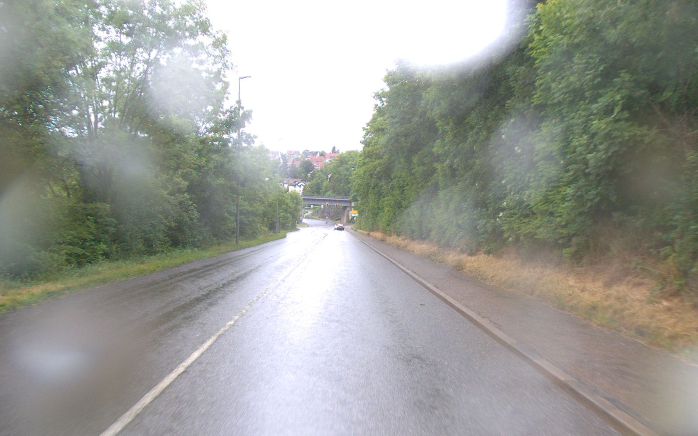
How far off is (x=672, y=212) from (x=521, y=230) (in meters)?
5.91

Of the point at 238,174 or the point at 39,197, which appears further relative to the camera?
the point at 238,174

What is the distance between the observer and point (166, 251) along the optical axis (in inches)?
1139

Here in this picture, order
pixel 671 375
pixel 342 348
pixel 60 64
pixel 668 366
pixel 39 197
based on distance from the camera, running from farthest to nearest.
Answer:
1. pixel 39 197
2. pixel 60 64
3. pixel 342 348
4. pixel 668 366
5. pixel 671 375

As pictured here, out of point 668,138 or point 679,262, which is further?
point 668,138

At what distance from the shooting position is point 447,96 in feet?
75.4

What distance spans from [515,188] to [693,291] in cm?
971

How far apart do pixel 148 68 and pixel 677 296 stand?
1778 centimetres

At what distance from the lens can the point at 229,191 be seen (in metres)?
35.9

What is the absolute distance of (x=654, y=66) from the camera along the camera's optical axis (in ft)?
41.2

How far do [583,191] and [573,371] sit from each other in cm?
819

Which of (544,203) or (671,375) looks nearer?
(671,375)

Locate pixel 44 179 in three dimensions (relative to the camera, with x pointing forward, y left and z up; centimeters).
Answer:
(1795, 826, 100)

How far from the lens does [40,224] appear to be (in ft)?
60.3

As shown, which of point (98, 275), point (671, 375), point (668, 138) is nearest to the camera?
point (671, 375)

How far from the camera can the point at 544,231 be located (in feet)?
52.3

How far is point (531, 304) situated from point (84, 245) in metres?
15.5

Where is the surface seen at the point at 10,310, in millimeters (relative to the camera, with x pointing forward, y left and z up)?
(11250, 5756, -1505)

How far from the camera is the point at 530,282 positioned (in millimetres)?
15920

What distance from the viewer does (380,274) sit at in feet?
65.0

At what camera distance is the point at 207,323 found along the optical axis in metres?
10.3

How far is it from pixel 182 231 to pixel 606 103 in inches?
960

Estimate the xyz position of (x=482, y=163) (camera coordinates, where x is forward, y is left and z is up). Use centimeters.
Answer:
(2329, -473, 186)
